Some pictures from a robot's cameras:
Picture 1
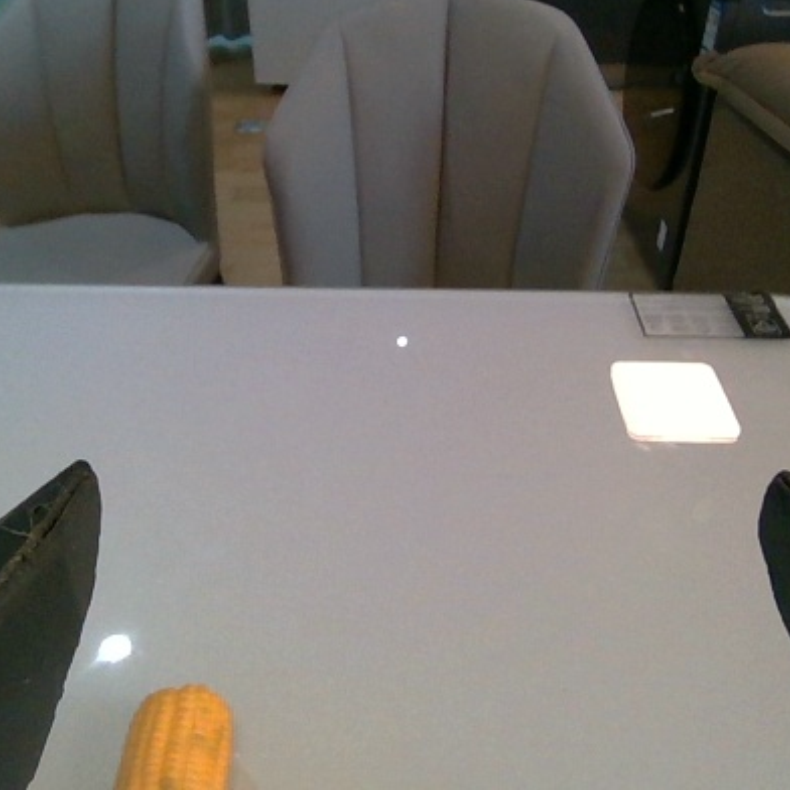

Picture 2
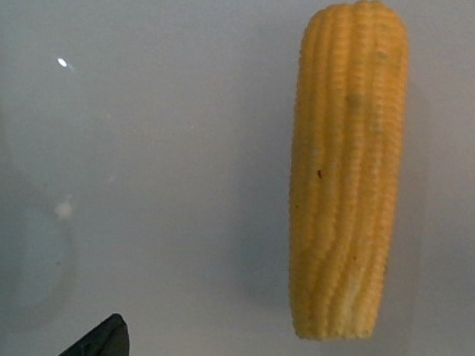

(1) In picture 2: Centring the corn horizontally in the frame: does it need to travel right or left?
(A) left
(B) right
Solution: (A)
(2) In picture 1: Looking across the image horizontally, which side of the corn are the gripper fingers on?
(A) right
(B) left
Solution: (A)
